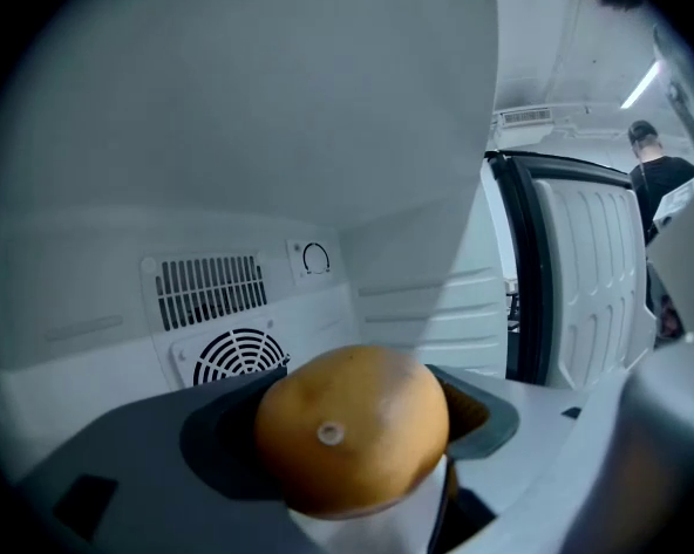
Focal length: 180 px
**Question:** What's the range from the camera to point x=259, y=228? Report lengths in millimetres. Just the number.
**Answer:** 162

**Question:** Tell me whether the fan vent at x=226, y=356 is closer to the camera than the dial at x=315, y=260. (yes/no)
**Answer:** yes

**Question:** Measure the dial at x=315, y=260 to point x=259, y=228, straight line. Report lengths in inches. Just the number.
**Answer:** 3.1

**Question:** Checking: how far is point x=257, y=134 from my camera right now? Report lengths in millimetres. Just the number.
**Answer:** 64

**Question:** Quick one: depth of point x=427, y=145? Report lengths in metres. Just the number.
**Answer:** 0.097

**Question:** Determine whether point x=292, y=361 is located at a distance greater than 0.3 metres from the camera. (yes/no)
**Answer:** no

